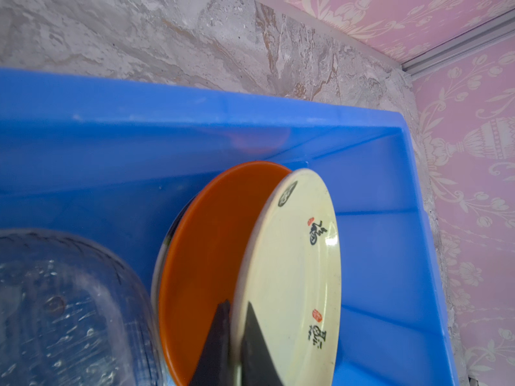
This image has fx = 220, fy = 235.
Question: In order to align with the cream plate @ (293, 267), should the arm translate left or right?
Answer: right

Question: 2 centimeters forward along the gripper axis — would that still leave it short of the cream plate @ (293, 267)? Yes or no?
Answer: yes

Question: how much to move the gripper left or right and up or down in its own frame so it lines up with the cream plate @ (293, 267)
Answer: right by 4.0 centimeters, then down by 2.6 centimeters

